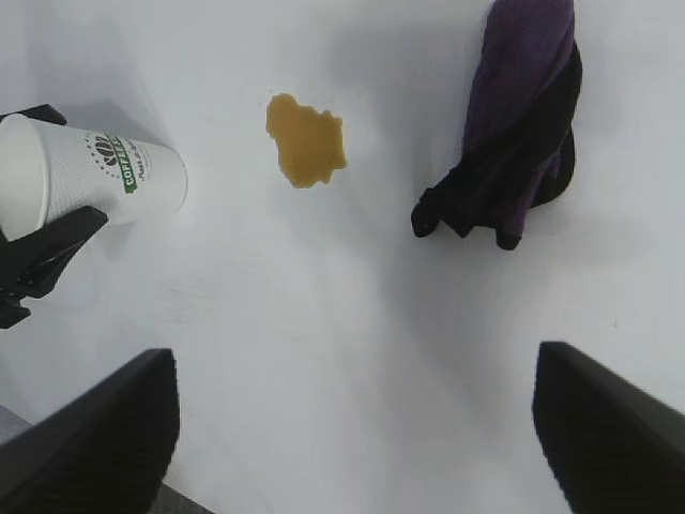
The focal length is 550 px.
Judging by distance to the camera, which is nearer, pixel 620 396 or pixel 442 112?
pixel 620 396

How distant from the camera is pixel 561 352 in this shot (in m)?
0.110

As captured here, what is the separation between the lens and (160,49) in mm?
435

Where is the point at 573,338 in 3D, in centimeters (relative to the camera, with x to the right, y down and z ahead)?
(11.3, 4.7, 27.5)

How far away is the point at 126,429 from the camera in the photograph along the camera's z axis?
0.319 feet

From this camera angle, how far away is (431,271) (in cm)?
31.6

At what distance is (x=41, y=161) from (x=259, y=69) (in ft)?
0.489

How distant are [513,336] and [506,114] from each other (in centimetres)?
11.7

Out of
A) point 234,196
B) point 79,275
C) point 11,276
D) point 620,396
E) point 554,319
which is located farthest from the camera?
point 79,275

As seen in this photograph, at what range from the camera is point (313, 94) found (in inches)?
13.92

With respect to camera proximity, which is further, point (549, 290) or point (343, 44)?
point (343, 44)

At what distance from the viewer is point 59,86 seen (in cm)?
51.9

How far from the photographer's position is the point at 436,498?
0.325 m

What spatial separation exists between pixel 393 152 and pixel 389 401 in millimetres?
152

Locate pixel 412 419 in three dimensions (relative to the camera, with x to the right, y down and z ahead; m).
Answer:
(0.040, 0.105, 0.331)

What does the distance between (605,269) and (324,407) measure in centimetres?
19.9

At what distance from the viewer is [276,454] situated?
39.7 centimetres

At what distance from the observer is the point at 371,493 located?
351mm

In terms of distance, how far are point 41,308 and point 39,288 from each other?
0.277 m

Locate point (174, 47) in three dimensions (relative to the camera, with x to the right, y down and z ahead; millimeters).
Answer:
(-131, -151, 425)

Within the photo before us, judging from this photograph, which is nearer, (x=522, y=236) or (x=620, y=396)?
(x=620, y=396)

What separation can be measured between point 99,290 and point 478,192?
0.387 m

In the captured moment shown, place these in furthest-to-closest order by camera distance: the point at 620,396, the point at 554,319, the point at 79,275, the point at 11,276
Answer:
the point at 79,275, the point at 11,276, the point at 554,319, the point at 620,396
